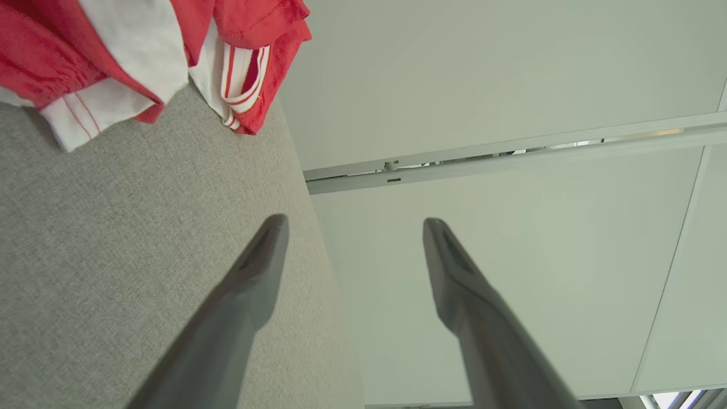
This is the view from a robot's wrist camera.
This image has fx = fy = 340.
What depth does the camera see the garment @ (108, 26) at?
11.4cm

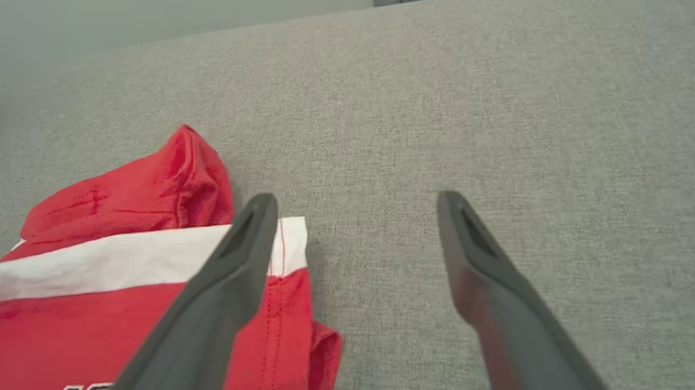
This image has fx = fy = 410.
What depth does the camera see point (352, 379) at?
17.8cm

